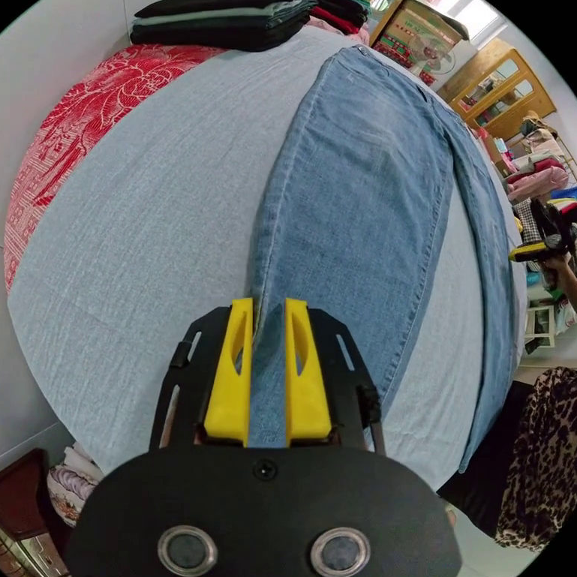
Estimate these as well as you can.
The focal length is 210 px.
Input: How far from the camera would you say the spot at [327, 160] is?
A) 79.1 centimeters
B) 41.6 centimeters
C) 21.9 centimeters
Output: C)
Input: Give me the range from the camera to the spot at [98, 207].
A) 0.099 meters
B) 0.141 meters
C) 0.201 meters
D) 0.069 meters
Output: B)
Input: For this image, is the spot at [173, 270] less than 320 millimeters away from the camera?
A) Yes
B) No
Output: A)
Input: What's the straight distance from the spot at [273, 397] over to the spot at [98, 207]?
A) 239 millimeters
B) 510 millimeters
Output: A)
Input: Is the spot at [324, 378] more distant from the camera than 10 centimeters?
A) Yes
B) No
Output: B)
